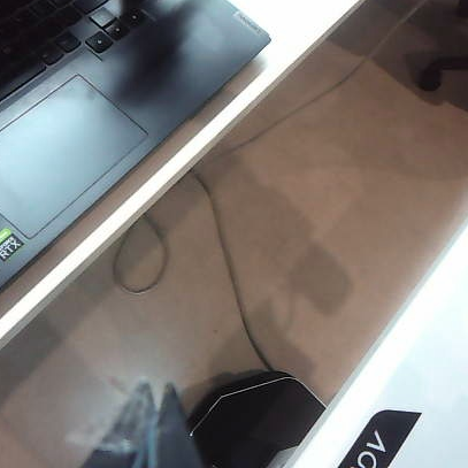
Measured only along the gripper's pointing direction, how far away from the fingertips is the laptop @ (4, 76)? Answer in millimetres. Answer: 327 mm
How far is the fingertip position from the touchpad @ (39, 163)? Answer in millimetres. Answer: 308 mm
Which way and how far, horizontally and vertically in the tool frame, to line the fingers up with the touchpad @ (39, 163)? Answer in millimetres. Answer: left: 112 mm, down: 85 mm
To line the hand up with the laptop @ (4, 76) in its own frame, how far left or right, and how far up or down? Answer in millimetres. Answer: left: 146 mm, down: 36 mm
